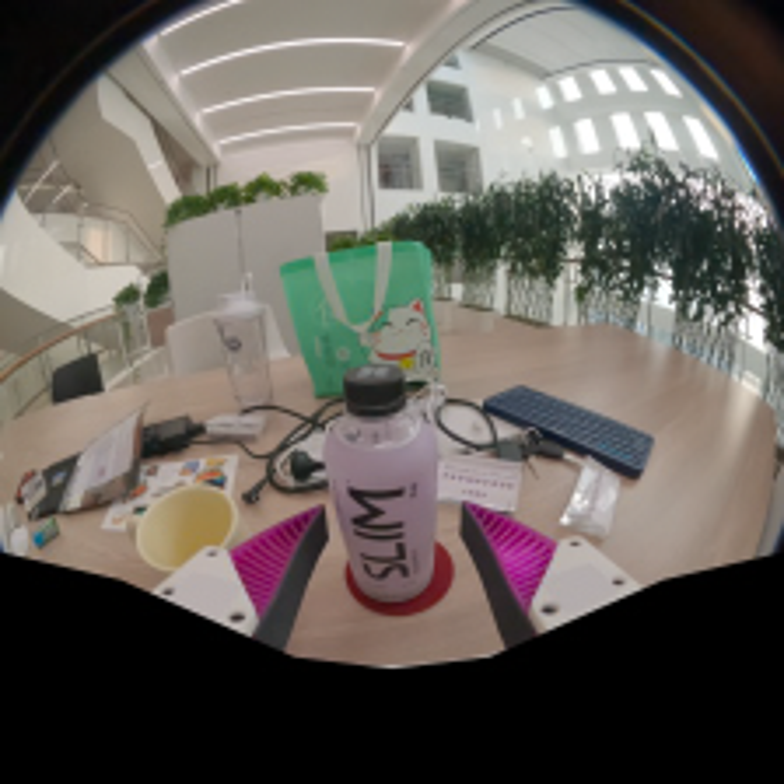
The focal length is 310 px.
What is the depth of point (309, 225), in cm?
244.7
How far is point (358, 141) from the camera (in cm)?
510.8
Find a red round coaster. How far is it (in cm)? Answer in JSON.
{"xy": [351, 589], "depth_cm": 20.3}
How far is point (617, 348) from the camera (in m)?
0.811
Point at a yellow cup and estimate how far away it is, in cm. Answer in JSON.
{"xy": [183, 526], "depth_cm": 18.7}
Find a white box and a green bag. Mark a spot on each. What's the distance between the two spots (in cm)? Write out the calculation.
White box: at (236, 425), depth ≈ 43.5 cm
Green bag: at (362, 299), depth ≈ 48.5 cm
Gap in the image plane ≈ 28.3 cm
Depth gap = 48.5 - 43.5 = 5.0 cm
Total distance = √(gap in the image plane² + depth gap²) = √(28.3² + 5.0²) = 28.7 cm
